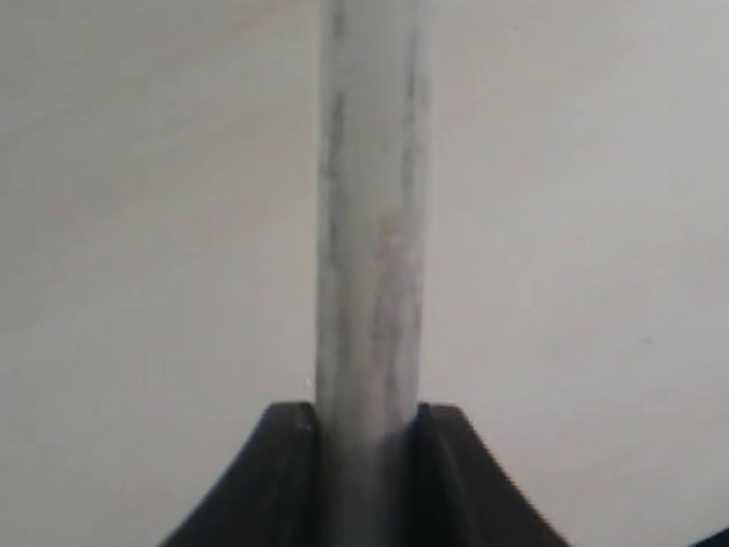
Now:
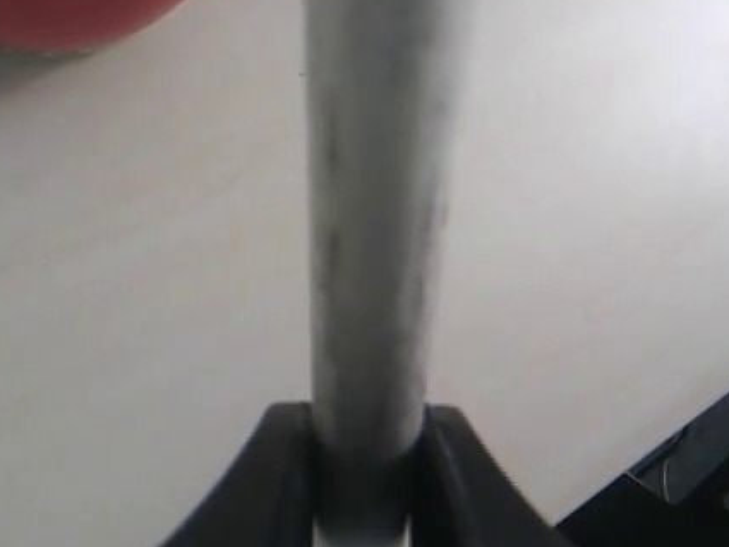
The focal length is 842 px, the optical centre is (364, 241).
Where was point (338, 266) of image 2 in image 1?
moved
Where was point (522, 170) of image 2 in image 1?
out of view
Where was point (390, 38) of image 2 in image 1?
moved
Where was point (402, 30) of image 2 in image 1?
moved
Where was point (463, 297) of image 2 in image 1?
out of view
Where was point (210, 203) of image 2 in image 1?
out of view
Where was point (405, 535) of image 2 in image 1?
on the gripper
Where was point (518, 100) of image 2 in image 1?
out of view
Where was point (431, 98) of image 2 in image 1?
moved
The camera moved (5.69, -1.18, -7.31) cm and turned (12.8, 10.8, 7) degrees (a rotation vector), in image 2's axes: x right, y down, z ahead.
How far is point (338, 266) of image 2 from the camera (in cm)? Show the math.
Same point in image 1: it moved, so can't triangulate
Depth by eye ≈ 8.3 cm
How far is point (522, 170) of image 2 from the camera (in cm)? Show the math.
Same point in image 1: out of view, so can't triangulate
Depth by eye ≈ 37.9 cm
